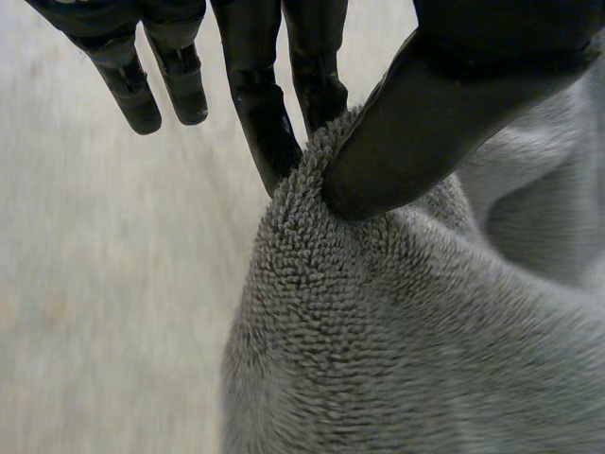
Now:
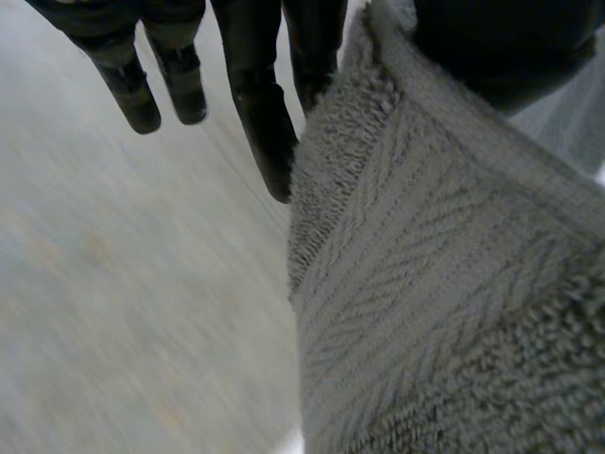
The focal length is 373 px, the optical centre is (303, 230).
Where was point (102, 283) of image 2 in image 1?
[50, 350]
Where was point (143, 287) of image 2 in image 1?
[91, 364]
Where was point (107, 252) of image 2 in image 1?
[67, 317]
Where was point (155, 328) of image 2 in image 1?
[88, 413]
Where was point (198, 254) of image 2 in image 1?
[160, 341]
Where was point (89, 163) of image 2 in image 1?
[81, 221]
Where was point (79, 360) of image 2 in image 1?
out of view
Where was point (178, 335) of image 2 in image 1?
[110, 426]
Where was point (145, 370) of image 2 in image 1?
out of view
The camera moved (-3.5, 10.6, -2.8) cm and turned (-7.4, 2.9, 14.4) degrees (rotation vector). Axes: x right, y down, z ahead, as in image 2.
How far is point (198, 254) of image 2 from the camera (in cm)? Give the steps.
Same point in image 1: (160, 341)
Lens distortion: small
With the camera's turn undone = (160, 341) rotated by (7.4, -2.9, -14.4) degrees = (169, 326)
Parallax in y = 326 - 254 = 72 px
Pixels from centre = 326 - 230 = 96 px
Depth = (focal length · move down - pixels from centre · move ahead) / parallax = (373 · 10.6 - 96 · (-2.8)) / 72 = (3953.8 - (-268.8)) / 72 = 4222.6 / 72 = 58.6 cm
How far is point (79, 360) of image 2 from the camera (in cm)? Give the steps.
Same point in image 1: out of view, so can't triangulate
Depth by eye ≈ 50.1 cm
